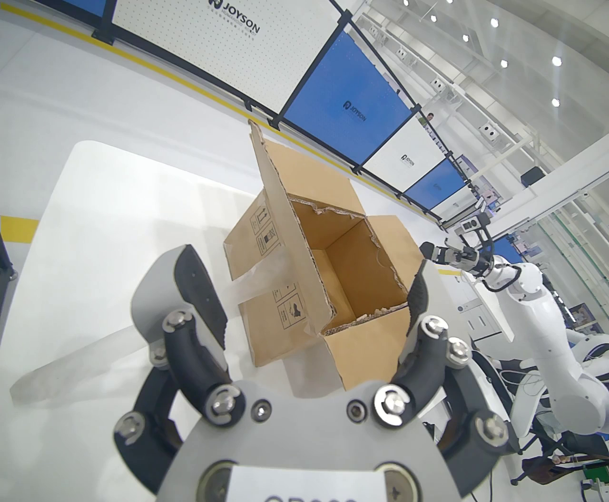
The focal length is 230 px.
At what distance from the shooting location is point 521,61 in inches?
155.65

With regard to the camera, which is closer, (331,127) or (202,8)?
(202,8)

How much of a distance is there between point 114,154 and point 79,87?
4.302ft

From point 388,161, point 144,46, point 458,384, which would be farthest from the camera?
point 388,161

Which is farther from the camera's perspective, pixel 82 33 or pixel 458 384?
pixel 82 33

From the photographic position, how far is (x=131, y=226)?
0.349 metres

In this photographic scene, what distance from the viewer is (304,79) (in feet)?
6.897

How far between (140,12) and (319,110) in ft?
5.333

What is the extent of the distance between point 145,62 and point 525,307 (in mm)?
2527

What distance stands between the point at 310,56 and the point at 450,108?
4.554m

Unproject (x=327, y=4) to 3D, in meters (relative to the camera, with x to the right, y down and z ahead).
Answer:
(0.132, -1.933, 1.653)

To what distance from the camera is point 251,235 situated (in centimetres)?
36.5

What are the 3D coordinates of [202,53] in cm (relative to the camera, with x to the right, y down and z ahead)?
(-85.6, -157.1, 171.2)

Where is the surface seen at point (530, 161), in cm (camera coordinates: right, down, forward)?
(483.5, -197.2, 463.2)

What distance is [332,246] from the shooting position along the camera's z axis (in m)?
0.596

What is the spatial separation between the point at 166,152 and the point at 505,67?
265.72 inches

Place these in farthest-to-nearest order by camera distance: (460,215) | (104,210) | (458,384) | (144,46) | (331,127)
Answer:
(460,215) > (331,127) > (144,46) > (104,210) > (458,384)

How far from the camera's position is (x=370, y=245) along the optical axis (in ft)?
1.750

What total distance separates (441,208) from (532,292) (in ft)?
15.786

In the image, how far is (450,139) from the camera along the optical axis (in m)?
5.169

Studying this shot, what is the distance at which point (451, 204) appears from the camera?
4.619 m

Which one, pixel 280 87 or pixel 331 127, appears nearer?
pixel 280 87

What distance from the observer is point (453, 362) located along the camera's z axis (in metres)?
0.076
